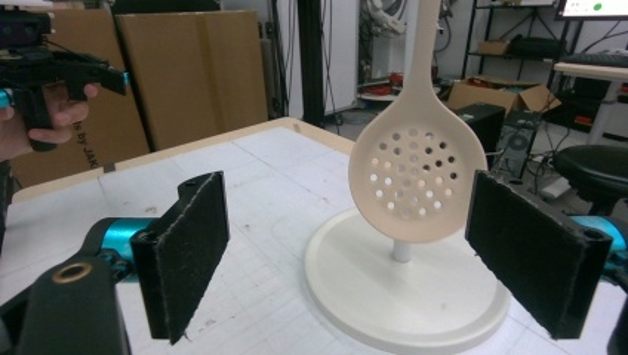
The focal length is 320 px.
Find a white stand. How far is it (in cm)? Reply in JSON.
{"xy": [421, 306], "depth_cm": 28.4}
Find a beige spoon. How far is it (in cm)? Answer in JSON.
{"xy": [416, 153], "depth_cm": 23.7}
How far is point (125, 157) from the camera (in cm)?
186.4
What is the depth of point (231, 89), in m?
2.015
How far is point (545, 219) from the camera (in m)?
0.071
